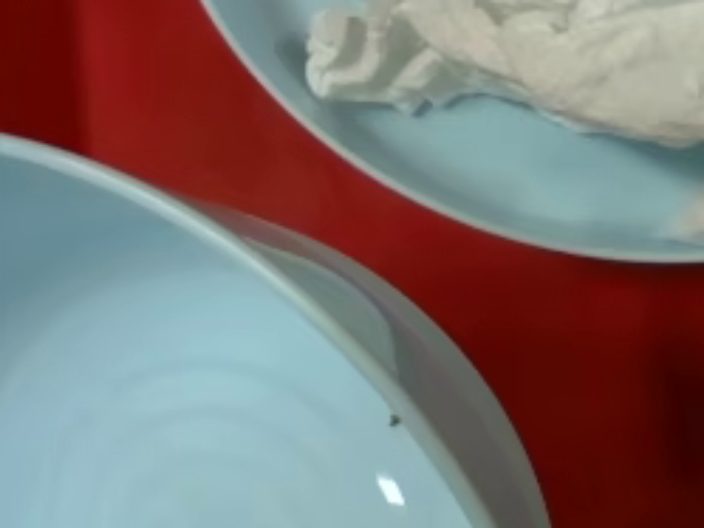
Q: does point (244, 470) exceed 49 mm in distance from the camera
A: Yes.
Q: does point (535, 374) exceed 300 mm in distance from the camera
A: No.
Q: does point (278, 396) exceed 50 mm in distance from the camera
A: Yes.
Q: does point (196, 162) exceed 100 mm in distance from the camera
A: Yes.
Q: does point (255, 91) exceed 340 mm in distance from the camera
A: No.
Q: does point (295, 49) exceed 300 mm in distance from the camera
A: No.
